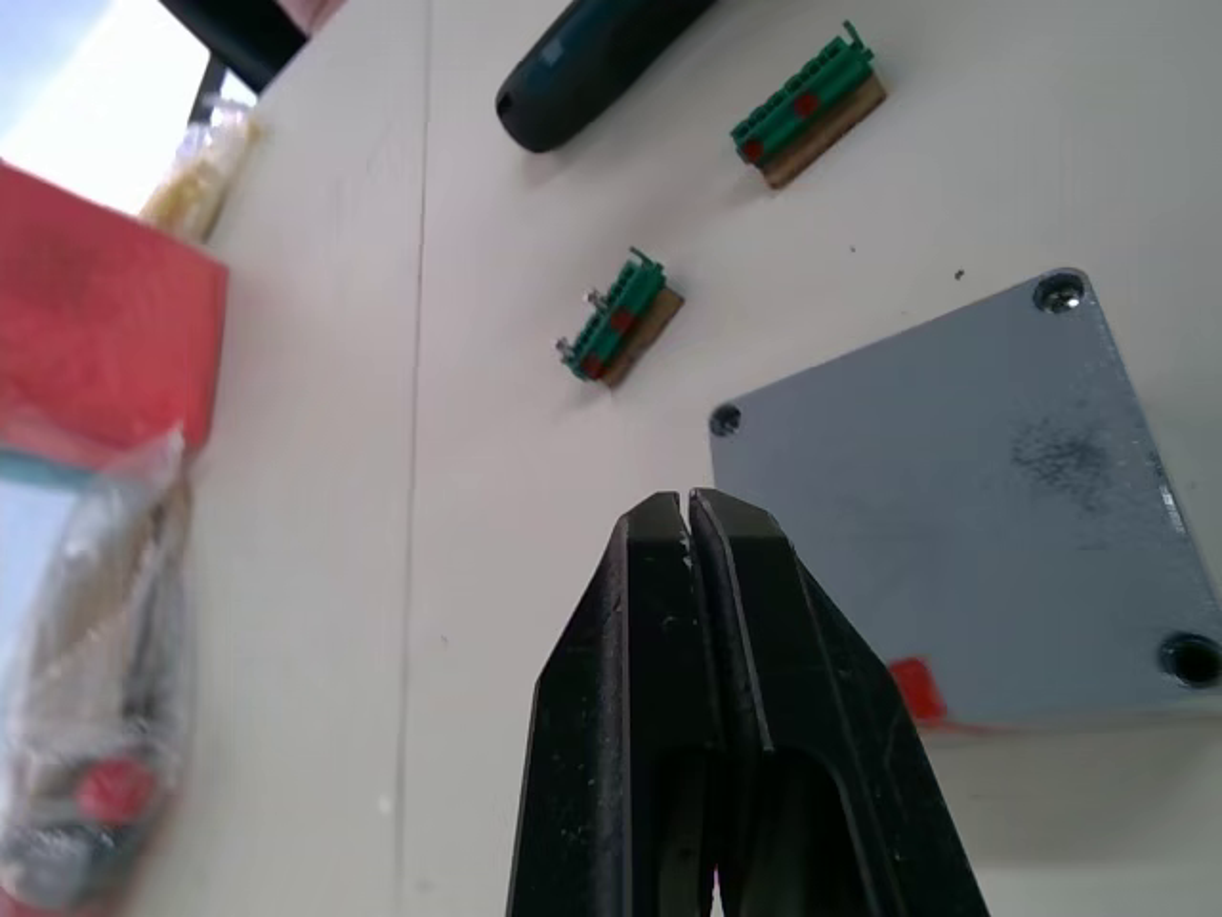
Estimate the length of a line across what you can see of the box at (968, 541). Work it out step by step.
Physical size ≈ 7.0 cm
Edges: (886, 338), (1042, 726)
Apparent size = √((1042 - 886)² + (726 - 338)²) = 418 px
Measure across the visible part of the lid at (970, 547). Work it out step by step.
Physical size ≈ 6.9 cm
Edges: (886, 339), (1042, 725)
Apparent size = √((1042 - 886)² + (725 - 339)²) = 416 px
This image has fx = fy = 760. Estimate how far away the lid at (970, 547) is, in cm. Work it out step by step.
Depth = focal length · physical size / apparent size = 760 · 6.9 / 416 = 12.6 cm
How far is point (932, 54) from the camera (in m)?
0.22
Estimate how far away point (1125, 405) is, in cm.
11.1
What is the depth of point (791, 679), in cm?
6.1
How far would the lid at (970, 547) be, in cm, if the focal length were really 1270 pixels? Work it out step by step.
Depth = focal length · physical size / apparent size = 1270 · 6.9 / 416 = 21.1 cm
